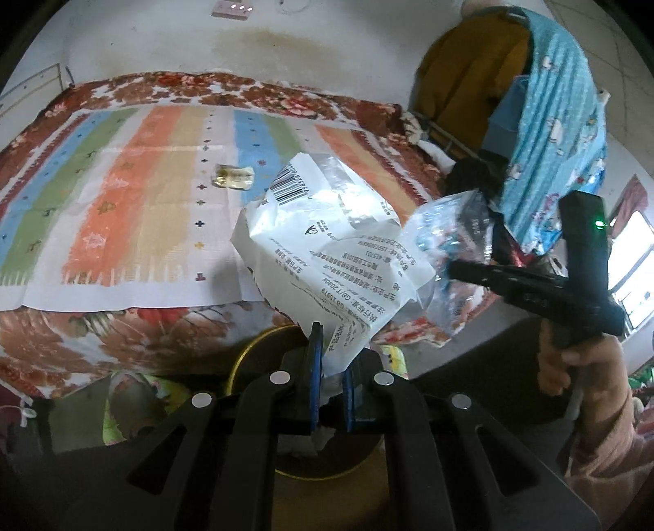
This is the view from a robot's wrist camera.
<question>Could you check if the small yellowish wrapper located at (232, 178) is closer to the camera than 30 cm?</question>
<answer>nope</answer>
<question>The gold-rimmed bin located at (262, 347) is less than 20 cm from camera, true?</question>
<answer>nope</answer>
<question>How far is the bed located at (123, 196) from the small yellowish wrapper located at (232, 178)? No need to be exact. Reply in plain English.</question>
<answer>Just about 23 cm.</answer>
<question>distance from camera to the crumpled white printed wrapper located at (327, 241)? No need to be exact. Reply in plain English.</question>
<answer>I'd say 14 cm.</answer>
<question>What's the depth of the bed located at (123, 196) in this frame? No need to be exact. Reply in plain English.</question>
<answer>33 cm or so.</answer>
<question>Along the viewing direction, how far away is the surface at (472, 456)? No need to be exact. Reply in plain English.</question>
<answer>Approximately 4 cm.</answer>
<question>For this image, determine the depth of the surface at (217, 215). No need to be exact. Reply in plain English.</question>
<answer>39 cm or so.</answer>
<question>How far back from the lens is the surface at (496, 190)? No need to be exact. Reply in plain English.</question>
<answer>I'd estimate 92 cm.</answer>
